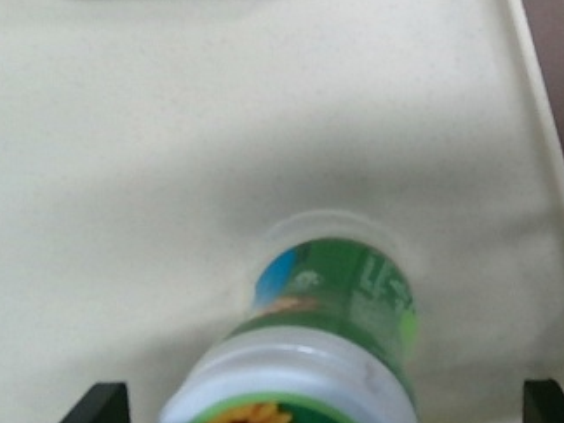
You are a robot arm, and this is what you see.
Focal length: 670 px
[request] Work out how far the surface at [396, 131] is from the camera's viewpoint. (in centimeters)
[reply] 19.3 cm
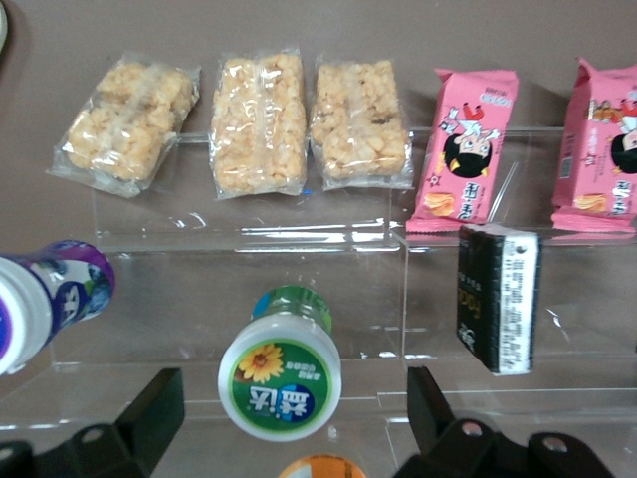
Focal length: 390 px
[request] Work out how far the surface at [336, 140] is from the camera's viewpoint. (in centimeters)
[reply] 27.6 cm
